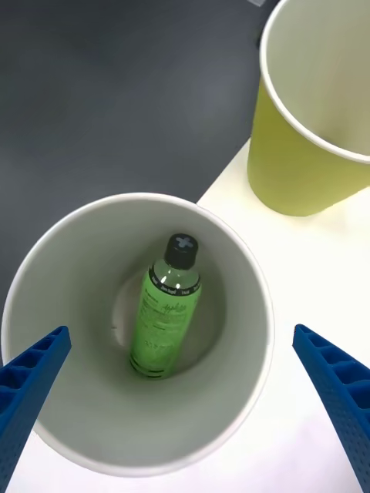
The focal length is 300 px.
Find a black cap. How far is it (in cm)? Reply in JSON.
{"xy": [180, 250], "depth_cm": 29.1}
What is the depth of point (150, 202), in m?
0.251
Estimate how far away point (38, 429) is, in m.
0.214
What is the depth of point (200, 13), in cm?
147.5
